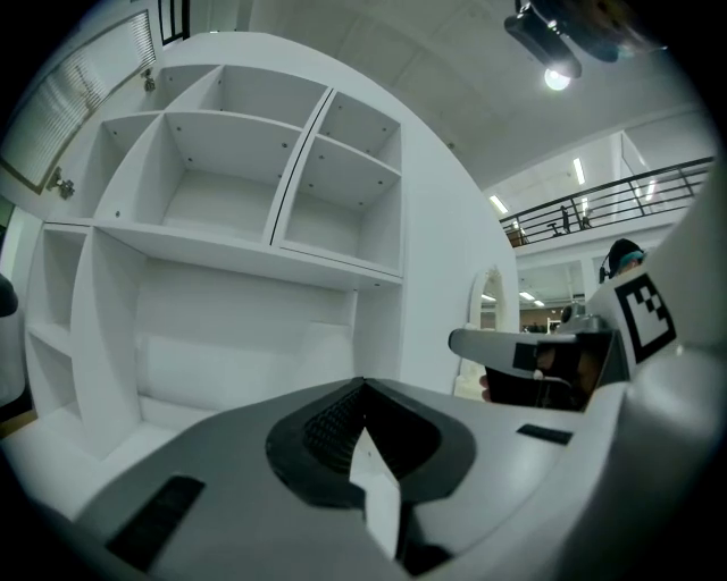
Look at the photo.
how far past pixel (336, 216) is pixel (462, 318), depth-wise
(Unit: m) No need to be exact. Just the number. 0.28
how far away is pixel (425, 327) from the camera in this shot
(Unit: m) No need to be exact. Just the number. 0.69
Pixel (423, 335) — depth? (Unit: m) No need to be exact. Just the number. 0.68
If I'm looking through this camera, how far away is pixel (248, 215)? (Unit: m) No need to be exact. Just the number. 0.42
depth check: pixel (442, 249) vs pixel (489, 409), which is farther pixel (442, 249)
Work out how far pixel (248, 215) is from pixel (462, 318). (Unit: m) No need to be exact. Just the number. 1.03
